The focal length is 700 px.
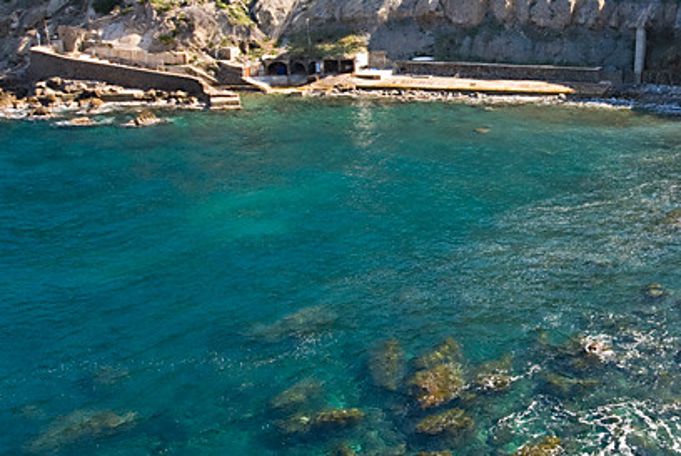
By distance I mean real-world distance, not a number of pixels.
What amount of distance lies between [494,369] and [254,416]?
5.28 m

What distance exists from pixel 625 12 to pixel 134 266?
41135 mm

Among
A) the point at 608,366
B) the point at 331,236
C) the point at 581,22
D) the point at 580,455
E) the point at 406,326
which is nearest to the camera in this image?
the point at 580,455

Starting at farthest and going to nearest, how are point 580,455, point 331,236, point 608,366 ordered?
point 331,236
point 608,366
point 580,455

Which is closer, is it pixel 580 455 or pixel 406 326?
pixel 580 455

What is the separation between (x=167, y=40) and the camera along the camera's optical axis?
56.7 meters

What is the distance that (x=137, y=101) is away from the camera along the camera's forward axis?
52.1 metres

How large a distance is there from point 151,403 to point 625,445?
10191mm

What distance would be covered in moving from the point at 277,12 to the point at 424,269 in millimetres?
41368

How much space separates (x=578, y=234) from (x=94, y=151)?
84.9 ft

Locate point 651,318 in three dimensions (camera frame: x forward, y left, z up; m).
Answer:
(17.51, -8.20, -2.43)

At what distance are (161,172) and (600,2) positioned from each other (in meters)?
34.6

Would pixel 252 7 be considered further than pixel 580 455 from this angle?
Yes

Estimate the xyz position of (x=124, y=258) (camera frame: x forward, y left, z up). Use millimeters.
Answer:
(25383, 6547, -803)

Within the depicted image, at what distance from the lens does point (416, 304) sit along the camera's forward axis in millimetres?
19939

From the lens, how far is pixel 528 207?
87.6 feet

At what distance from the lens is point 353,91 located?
52.8 m

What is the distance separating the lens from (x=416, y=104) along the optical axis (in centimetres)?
4799

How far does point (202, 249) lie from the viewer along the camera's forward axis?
25491 millimetres

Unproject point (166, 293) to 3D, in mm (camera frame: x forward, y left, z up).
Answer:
(22456, 4660, -1739)

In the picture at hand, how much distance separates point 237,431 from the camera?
15946 mm

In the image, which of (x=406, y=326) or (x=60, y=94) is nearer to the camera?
(x=406, y=326)

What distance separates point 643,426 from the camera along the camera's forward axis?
44.8ft
